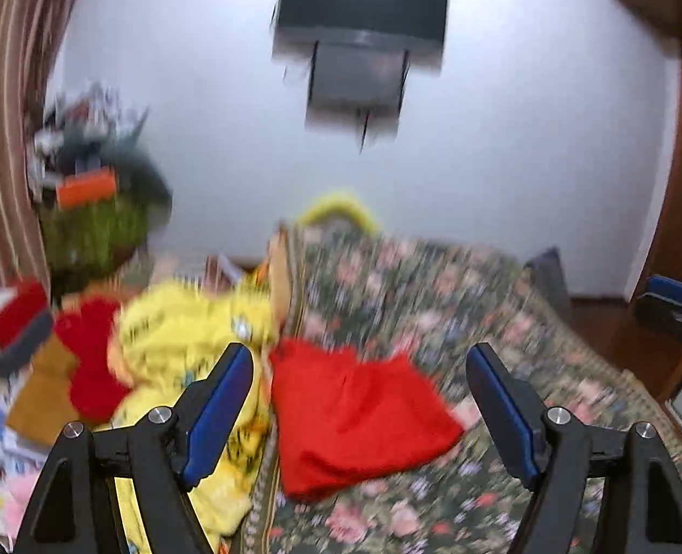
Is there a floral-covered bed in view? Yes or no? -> yes
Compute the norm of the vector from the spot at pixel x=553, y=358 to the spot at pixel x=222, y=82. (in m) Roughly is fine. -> 1.6
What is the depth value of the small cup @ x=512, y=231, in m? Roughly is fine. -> not in the image
